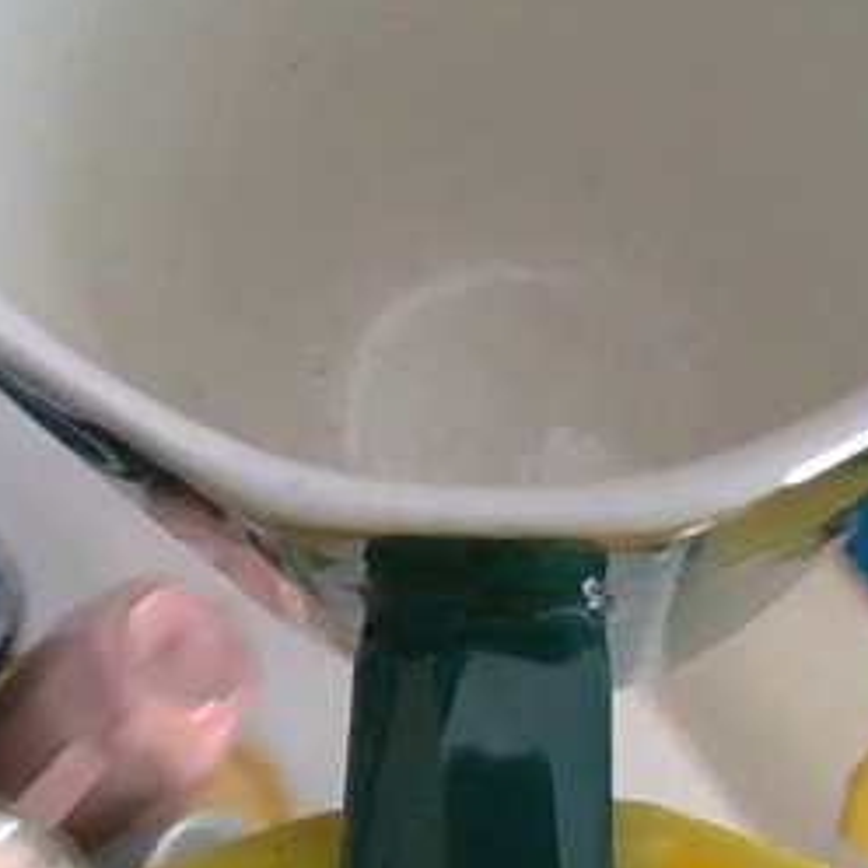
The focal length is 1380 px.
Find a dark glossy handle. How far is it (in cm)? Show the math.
Location: (477, 810)
Edges: (344, 843), (610, 843)
Size in the image = 610 - 344 = 266 px
Actual size ≈ 1.4 cm
Depth = focal length × actual size / size in the image = 1380 × 1.4 / 266 = 7.3 cm
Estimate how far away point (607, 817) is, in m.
0.073
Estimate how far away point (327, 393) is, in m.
0.151
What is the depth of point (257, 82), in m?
0.125
